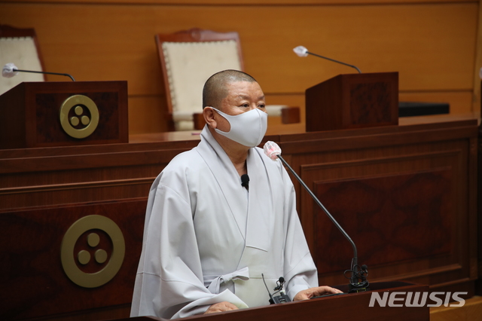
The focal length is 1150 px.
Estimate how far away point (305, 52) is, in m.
6.484
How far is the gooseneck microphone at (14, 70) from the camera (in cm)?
517.2
